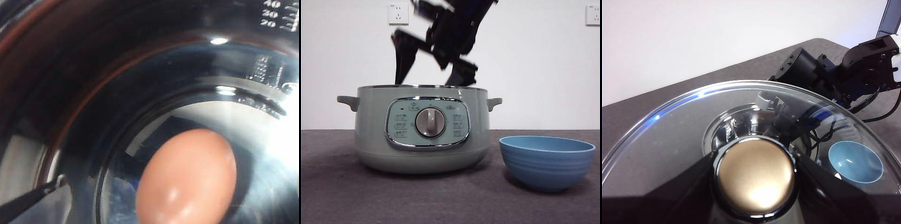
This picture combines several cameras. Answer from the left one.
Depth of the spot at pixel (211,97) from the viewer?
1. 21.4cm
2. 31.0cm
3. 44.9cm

1

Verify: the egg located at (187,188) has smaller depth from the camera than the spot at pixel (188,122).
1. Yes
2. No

1

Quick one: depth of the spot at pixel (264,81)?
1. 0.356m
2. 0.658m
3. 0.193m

3

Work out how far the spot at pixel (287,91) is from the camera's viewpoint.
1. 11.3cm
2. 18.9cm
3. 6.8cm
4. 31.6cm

2

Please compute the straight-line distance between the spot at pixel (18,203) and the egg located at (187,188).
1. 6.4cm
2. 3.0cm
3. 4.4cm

1

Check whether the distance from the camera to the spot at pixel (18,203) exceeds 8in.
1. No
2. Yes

1

